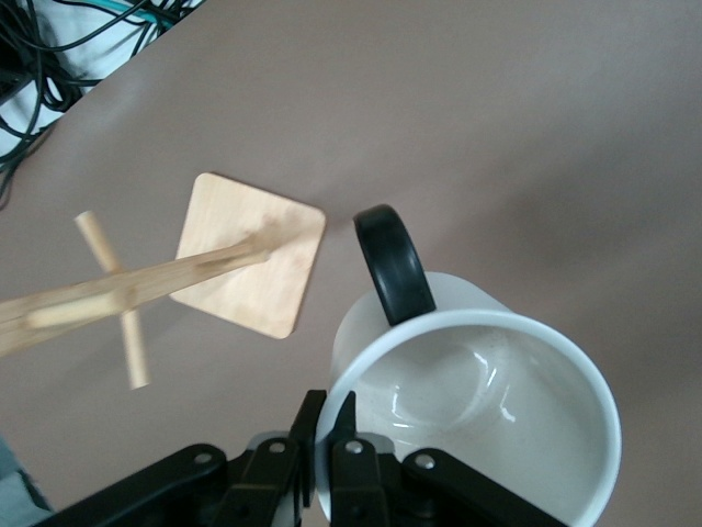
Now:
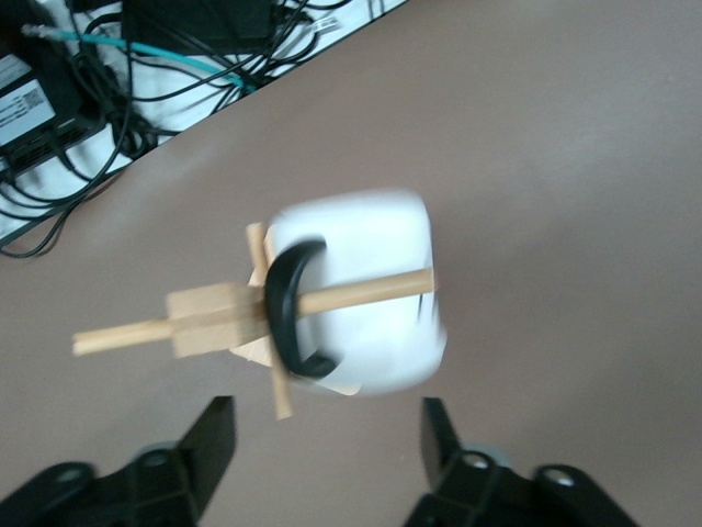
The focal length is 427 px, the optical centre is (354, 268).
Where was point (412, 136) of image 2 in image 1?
[337, 70]
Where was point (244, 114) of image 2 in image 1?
[163, 56]
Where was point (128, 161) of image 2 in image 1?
[59, 114]
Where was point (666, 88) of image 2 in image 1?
out of view
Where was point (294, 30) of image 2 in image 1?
out of view
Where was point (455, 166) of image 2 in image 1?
[383, 102]
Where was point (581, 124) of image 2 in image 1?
[529, 43]
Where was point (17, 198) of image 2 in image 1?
out of view
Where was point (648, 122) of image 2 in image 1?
[611, 35]
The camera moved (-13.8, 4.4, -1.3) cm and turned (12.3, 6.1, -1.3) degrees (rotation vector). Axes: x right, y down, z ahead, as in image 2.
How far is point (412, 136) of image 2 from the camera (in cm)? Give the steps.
Same point in image 1: (337, 70)
Lens distortion: small
Corrected for the turn = (337, 70) rotated by (-12.3, -6.1, 1.3) degrees = (297, 171)
Shift in x = 297 - 412 = -115 px
Pixels from centre = 297 - 354 = -57 px
Depth = (focal length * move right - pixels from centre * move ahead) / shift = (427 * (-13.8) - (-57) * (-1.3)) / (-115) = (-5892.6 - 74.1) / (-115) = -5966.7 / (-115) = 51.9 cm
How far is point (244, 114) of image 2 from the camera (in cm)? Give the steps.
Same point in image 1: (163, 56)
Lens distortion: small
Corrected for the turn = (163, 56) rotated by (-12.3, -6.1, 1.3) degrees = (128, 148)
Shift in x = 128 - 244 = -116 px
Pixels from centre = 128 - 354 = -226 px
Depth = (focal length * move right - pixels from centre * move ahead) / shift = (427 * (-13.8) - (-226) * (-1.3)) / (-116) = (-5892.6 - 293.8) / (-116) = -6186.4 / (-116) = 53.3 cm
